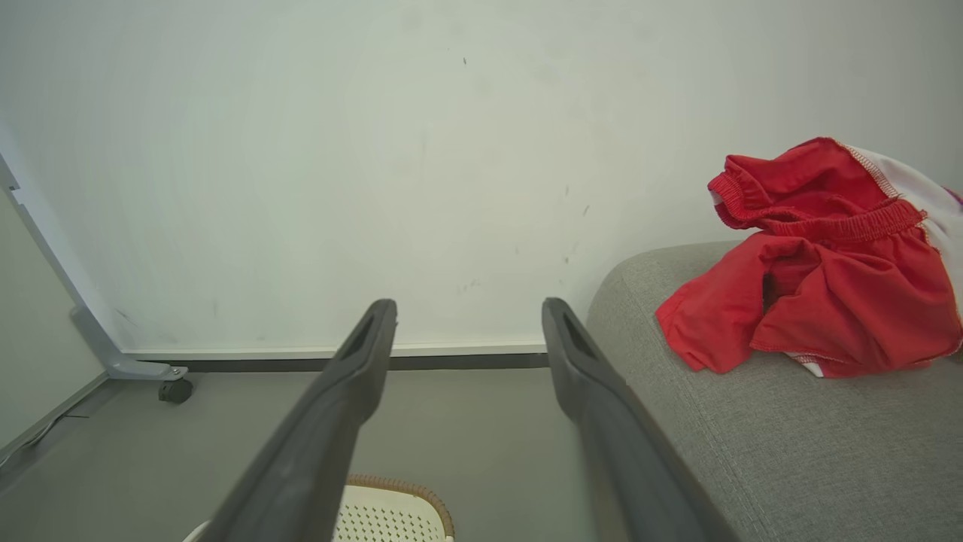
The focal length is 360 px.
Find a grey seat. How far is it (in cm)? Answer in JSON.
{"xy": [824, 458], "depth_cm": 22.1}
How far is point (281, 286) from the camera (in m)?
0.742
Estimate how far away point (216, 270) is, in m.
0.734
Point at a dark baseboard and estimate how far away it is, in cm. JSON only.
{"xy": [486, 360], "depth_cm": 79.3}
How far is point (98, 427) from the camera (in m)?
0.742
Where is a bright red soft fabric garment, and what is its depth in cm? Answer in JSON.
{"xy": [827, 292], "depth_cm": 24.3}
